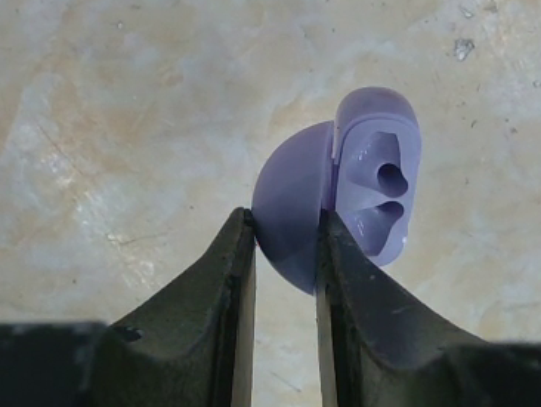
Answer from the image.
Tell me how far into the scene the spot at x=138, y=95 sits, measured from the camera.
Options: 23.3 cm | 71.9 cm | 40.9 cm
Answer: 23.3 cm
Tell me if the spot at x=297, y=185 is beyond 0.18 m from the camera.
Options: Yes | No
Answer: No
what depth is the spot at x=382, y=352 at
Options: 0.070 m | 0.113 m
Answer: 0.070 m
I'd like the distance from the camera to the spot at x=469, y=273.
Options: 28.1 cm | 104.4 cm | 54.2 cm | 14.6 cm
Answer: 28.1 cm
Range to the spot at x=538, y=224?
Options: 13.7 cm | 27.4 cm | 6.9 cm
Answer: 27.4 cm
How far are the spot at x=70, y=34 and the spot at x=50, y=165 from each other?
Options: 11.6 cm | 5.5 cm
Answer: 5.5 cm
